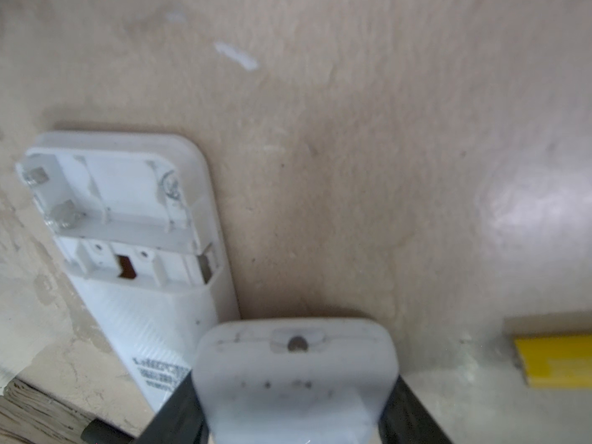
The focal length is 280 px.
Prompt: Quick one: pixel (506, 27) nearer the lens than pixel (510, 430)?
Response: yes

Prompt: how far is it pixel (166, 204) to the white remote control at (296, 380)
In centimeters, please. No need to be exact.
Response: Estimated: 5 cm.

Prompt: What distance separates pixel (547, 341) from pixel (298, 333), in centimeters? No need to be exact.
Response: Roughly 6 cm in a straight line.

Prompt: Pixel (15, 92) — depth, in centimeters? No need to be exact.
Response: That's 8 cm.

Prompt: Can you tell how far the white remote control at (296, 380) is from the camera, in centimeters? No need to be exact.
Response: The camera is 7 cm from the white remote control at (296, 380).

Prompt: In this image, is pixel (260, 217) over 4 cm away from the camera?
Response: yes

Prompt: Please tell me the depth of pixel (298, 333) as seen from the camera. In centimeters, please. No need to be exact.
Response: I'd estimate 7 cm.

